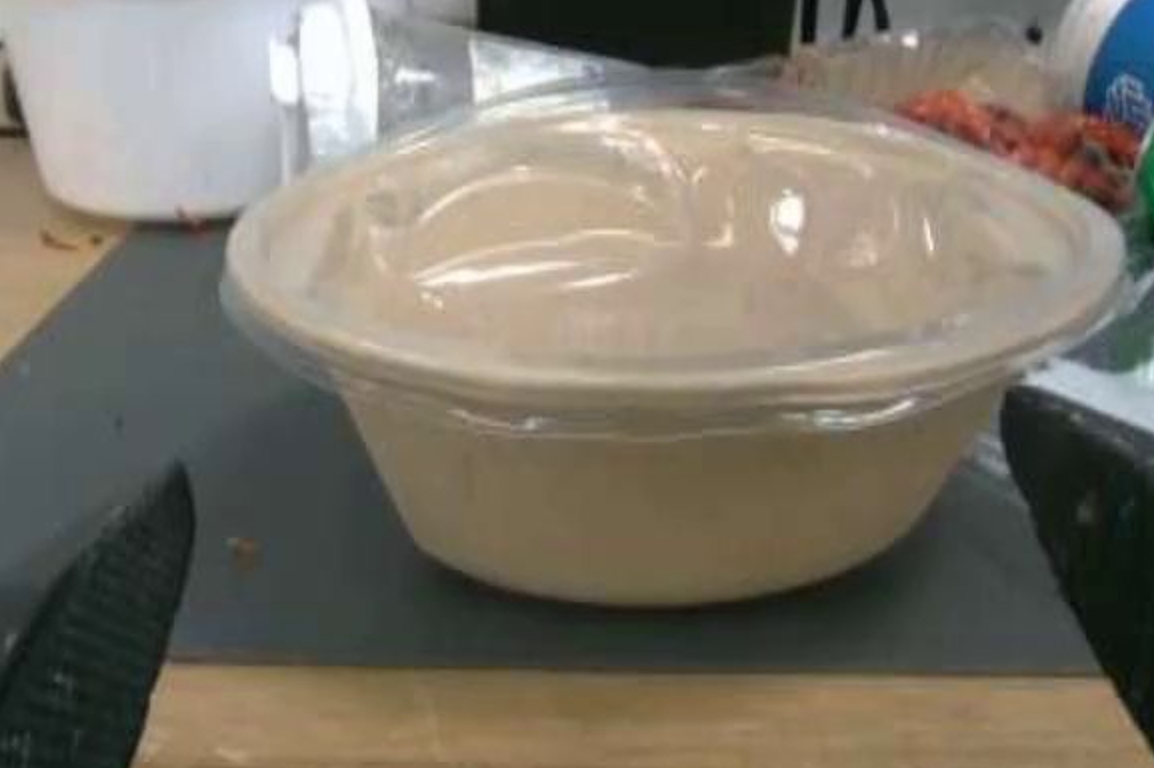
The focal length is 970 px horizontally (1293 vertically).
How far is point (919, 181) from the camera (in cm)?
26.7
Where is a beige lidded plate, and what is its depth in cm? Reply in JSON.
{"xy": [671, 323], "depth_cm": 26.3}
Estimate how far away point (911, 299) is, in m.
0.249
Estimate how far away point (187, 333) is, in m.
0.366
